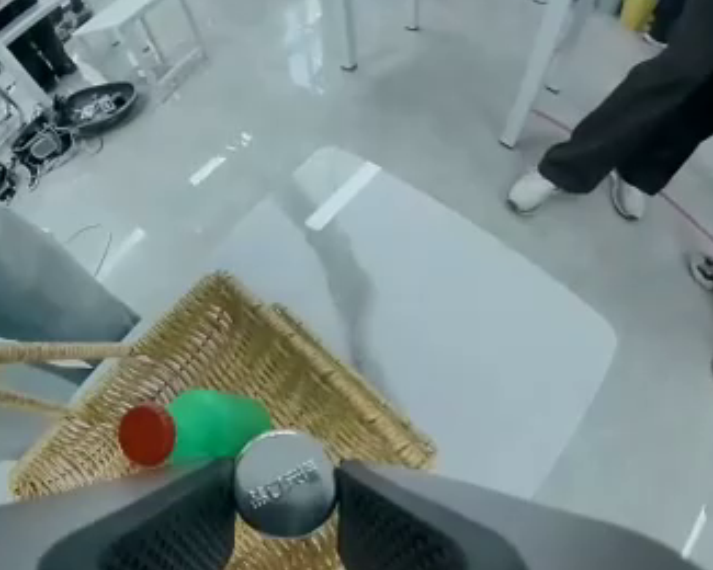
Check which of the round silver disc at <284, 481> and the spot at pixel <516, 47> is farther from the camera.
spot at pixel <516, 47>
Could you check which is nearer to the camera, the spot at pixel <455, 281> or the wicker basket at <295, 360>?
wicker basket at <295, 360>
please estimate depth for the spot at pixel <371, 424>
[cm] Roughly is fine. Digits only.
14
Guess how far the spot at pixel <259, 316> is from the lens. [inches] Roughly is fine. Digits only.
7
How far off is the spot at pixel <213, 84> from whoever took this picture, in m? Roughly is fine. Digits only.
1.30
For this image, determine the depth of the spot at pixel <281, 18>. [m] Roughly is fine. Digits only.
1.55
